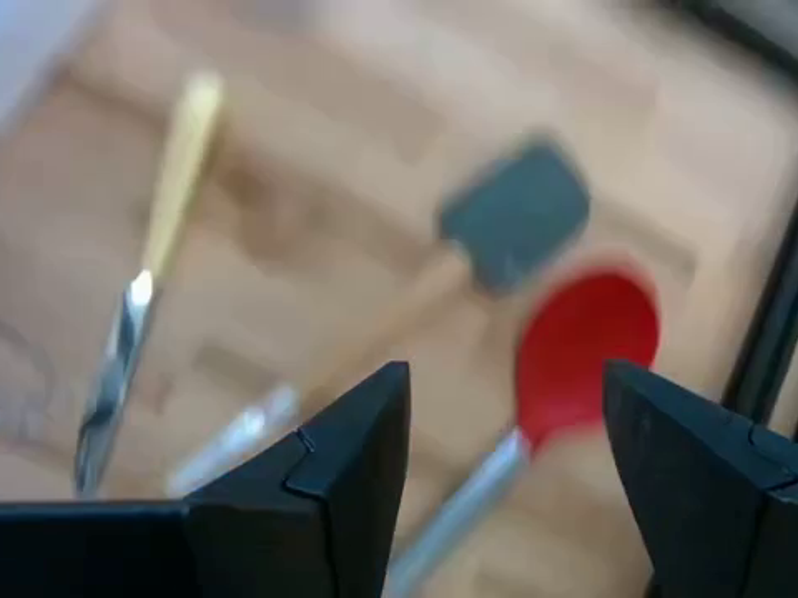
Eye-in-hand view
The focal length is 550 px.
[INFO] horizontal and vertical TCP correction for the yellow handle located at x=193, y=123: 153 millimetres left / 41 millimetres up
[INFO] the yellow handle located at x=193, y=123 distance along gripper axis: 197 millimetres
